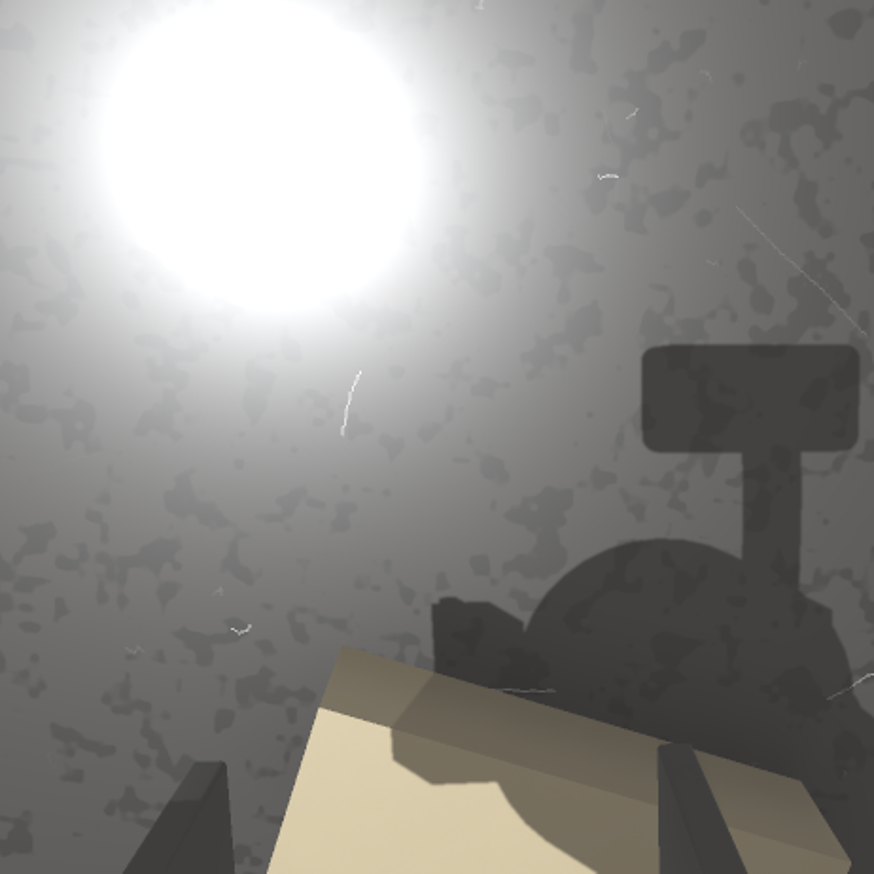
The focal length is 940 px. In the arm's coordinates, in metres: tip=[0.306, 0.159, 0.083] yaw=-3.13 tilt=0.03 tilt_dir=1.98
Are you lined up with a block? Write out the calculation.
Block: pixel (507, 787)
Spot straight below the gripper: (462, 557)
Error right in the image ≈ 0.009 m
Error up in the image ≈ -0.048 m
Image right, in the arm's axes = (cos(yaw), sin(yaw)) = (cos(-3.13), sin(-3.13)) = (-1.000, -0.012)
Image up, in the arm's axes = (-sin(yaw), cos(yaw)) = (0.012, -1.000)
Move = error right × image right + error up × image up = 0.009 × (-1.000, -0.012) + (-0.048) × (0.012, -1.000) = (-0.010, 0.048) m
Goal = tip + move = (0.306, 0.159) + (-0.010, 0.048) = (0.296, 0.207) m
Length of the move = √((-0.010)² + 0.048²) = 0.049 m
Lined up (within 0.02 m)? 0.049 ≥ 0.02, so no
